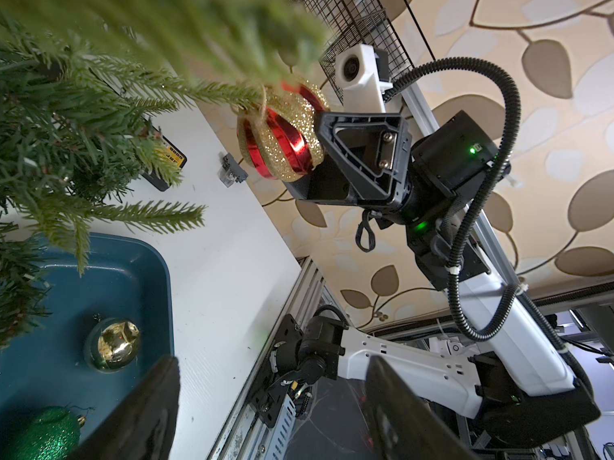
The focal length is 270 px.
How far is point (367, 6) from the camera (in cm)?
49.4
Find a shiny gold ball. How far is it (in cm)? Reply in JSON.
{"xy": [110, 349], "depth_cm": 30.2}
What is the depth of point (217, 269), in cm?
51.5
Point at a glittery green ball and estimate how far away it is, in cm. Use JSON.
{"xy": [48, 437], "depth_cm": 23.5}
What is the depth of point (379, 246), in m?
0.699
